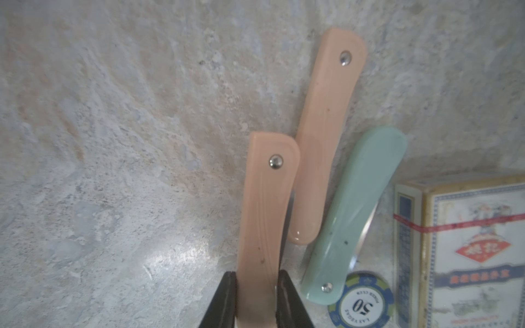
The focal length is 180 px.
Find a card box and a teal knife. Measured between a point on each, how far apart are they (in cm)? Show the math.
Card box: pixel (465, 249), depth ≈ 9.1 cm
Teal knife: pixel (355, 212), depth ≈ 10.0 cm
Offset in the image plane ≈ 5.3 cm
Depth offset = 10.0 - 9.1 = 0.9 cm
Distance = √(offset in the image plane² + depth offset²) = √(5.3² + 0.9²) = 5.4 cm
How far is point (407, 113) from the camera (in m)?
0.100
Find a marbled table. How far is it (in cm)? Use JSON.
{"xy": [113, 142], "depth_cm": 10.0}
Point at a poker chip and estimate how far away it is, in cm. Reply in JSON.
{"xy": [361, 302], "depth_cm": 11.3}
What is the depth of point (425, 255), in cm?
9.1
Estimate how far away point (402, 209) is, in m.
0.100
